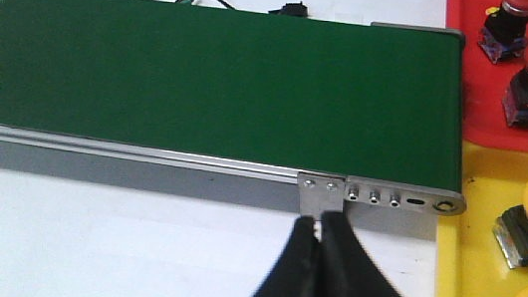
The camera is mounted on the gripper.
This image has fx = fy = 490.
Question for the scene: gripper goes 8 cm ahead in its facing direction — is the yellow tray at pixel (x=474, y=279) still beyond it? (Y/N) Y.
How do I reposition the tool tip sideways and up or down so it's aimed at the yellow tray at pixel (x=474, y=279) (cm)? 11 cm right, 16 cm down.
